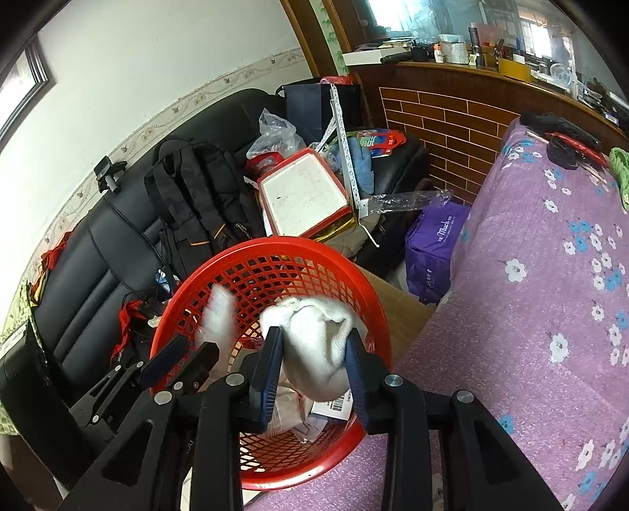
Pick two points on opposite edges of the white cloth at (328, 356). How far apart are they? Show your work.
Real size ≈ 5.5 cm
Opposite edges: (295, 296), (347, 390)
Size in the image = √((347 - 295)² + (390 - 296)²) = 107 px
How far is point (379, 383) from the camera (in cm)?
7.5
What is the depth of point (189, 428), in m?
0.060
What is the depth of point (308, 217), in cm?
62.0
